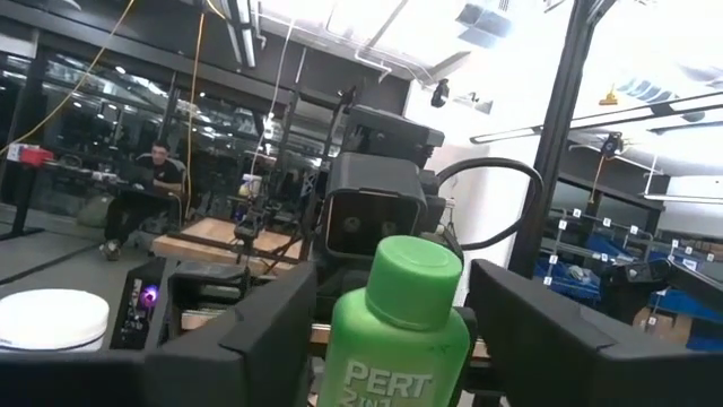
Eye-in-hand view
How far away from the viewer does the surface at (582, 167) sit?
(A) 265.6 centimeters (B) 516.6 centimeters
B
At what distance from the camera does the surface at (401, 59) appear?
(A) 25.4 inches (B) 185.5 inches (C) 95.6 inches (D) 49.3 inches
B
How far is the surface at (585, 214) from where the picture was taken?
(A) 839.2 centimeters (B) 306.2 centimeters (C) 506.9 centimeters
C
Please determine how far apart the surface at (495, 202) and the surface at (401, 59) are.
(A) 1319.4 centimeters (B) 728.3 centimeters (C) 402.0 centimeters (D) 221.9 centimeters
D
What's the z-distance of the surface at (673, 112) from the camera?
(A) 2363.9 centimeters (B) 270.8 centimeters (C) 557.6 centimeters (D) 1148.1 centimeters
B
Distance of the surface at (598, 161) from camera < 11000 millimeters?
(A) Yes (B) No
A
